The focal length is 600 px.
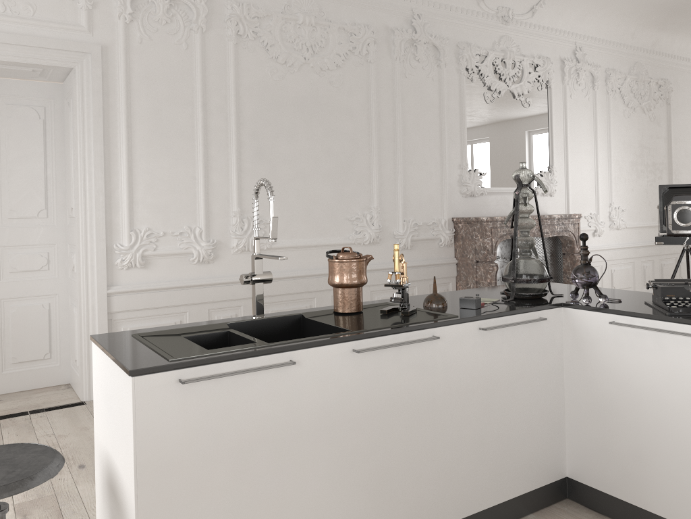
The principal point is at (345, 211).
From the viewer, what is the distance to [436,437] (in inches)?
89.9

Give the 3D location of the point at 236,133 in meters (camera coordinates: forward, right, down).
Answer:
(4.95, -0.91, -0.65)

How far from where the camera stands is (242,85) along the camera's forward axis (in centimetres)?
502

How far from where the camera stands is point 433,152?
6.14 m

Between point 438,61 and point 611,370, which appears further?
point 438,61

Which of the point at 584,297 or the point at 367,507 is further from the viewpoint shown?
the point at 584,297

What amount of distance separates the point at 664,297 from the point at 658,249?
6.59 meters

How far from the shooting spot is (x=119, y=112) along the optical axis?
4.48 m

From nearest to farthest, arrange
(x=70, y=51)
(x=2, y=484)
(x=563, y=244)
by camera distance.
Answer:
(x=2, y=484)
(x=70, y=51)
(x=563, y=244)

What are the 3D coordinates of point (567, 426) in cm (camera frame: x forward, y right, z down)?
(268, 100, 97)

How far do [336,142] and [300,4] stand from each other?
126 cm

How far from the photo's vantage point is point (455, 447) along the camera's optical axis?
233cm

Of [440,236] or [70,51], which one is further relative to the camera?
[440,236]

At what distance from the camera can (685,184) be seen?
236 inches

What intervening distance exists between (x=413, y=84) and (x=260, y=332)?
13.5ft

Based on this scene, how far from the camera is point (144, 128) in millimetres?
4585

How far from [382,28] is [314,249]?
2.27 meters

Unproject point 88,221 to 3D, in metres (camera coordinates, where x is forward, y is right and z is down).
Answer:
(4.34, -1.87, 0.07)

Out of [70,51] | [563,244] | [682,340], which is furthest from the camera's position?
[563,244]

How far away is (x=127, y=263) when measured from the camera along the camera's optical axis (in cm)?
446

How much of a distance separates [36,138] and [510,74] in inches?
191

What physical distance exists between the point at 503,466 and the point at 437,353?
619 mm

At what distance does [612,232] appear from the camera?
7762mm
